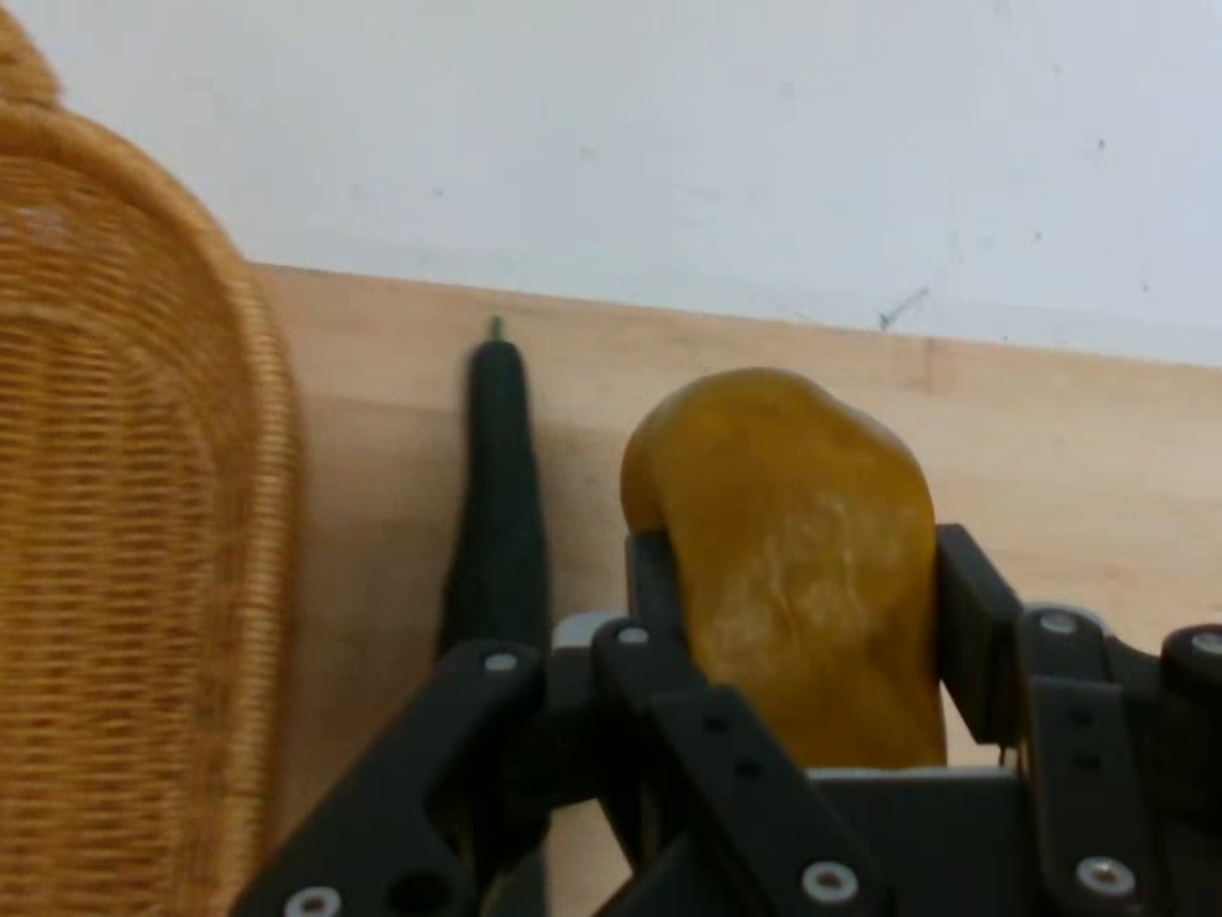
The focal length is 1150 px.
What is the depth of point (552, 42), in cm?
44.1
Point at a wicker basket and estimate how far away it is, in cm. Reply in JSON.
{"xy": [149, 425], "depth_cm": 37.8}
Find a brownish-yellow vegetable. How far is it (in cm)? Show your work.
Location: (795, 507)
Endpoints: (680, 575), (932, 563)
Size in the image = sqrt((932 - 680)^2 + (575 - 563)^2) = 252 px
True size ≈ 3.9 cm
Depth = focal length * true size / size in the image = 1150 * 3.9 / 252 = 17.8 cm
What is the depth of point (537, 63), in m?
0.439
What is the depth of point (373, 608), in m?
0.369
